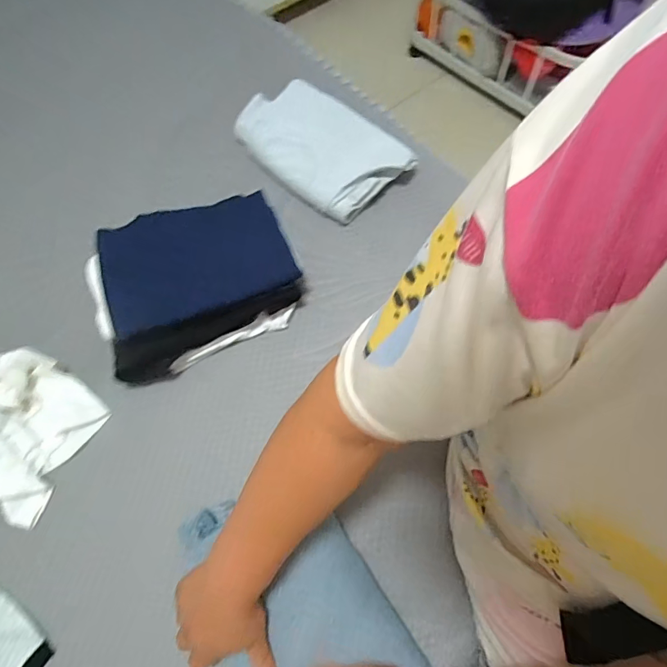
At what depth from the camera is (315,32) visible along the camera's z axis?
172.4cm

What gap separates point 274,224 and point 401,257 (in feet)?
0.67

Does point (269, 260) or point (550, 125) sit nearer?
point (550, 125)

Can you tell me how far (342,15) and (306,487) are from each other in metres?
1.95

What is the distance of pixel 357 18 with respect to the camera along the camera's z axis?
1.66 m

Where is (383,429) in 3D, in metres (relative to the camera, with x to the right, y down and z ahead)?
(0.033, 0.064, 0.276)

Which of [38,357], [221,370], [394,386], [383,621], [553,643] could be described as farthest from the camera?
[221,370]

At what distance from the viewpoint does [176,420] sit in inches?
25.78

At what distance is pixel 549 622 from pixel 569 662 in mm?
31

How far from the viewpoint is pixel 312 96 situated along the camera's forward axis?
70.5 cm

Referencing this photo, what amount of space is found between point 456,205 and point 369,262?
458mm

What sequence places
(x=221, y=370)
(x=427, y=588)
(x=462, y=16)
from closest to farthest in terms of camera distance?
(x=427, y=588)
(x=221, y=370)
(x=462, y=16)

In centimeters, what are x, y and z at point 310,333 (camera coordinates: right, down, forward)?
(-3.2, 0.0, 59.3)

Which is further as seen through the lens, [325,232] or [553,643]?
[325,232]

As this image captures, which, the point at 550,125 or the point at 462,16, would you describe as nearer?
the point at 550,125

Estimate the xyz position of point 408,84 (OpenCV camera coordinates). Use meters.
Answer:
(0.308, -1.020, 1.713)

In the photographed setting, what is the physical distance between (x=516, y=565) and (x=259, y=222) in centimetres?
50.9

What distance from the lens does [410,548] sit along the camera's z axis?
496mm

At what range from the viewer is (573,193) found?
133 mm

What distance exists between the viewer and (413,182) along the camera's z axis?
685 millimetres

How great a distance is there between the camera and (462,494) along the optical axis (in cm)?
46.3

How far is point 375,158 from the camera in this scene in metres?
0.67

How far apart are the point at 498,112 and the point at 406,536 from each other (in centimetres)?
138.2
